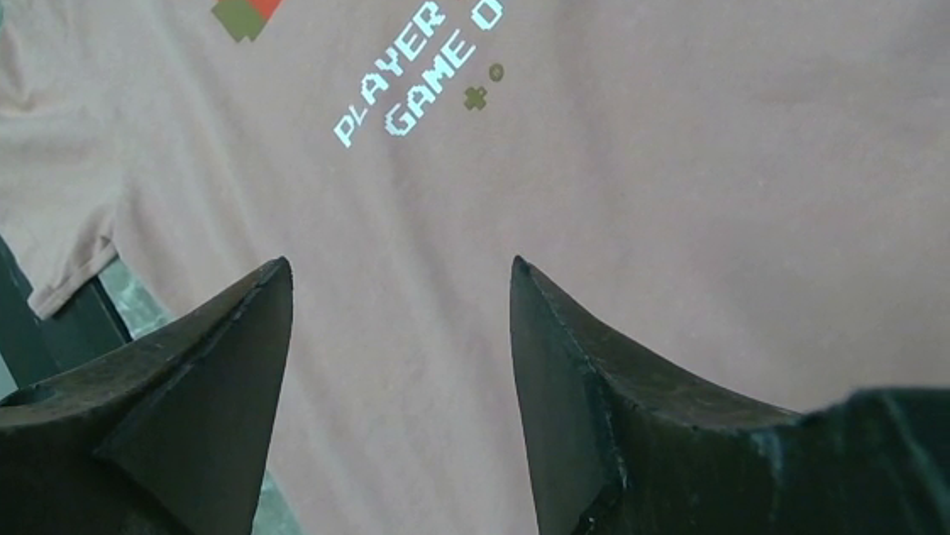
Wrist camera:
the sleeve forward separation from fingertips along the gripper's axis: 0.220 metres
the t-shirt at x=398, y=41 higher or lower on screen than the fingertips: Higher
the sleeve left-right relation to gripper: Left
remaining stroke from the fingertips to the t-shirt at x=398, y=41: 0.165 metres
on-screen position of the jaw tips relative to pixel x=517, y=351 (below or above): Above
